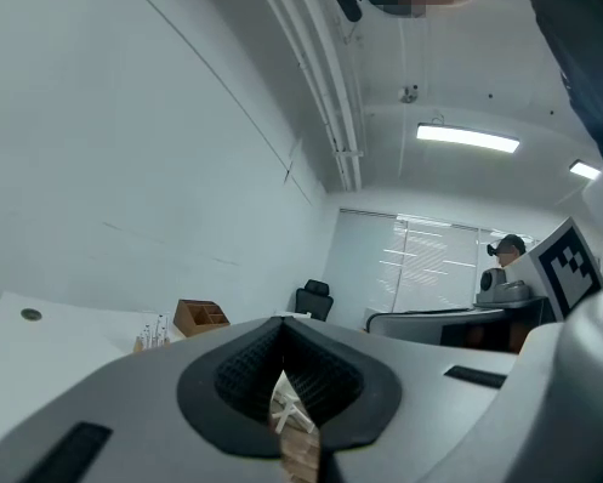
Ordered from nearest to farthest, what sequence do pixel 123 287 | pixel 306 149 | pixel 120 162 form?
pixel 120 162 → pixel 123 287 → pixel 306 149

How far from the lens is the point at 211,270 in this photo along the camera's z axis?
119.1 cm

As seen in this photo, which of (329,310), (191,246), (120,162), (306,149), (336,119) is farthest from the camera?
(329,310)

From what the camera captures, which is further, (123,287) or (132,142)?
(123,287)

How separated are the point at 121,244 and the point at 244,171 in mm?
955

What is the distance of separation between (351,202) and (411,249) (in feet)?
3.88

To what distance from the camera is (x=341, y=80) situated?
1.22m

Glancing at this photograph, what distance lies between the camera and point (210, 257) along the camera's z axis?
115.8 centimetres

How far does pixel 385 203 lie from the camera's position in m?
2.77

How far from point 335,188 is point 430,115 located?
6.106 ft

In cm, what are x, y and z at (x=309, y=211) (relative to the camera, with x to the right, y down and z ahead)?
(12.4, -42.1, 257.6)

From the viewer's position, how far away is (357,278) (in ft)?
8.68

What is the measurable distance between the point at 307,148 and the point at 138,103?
1.97m

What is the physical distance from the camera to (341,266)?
2750 mm

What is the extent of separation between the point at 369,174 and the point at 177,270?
307.7 centimetres

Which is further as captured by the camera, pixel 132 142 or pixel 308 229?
pixel 308 229

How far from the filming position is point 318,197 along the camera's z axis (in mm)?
2787

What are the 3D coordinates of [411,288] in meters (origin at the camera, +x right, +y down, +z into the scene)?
(1.544, 0.663, 2.382)

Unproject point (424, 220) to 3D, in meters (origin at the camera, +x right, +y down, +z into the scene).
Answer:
(1.864, -0.295, 2.540)

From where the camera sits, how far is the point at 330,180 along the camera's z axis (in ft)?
10.25

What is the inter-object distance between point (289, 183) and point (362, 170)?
1.73m

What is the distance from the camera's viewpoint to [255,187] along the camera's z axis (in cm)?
143.9

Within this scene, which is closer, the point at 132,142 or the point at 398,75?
the point at 132,142
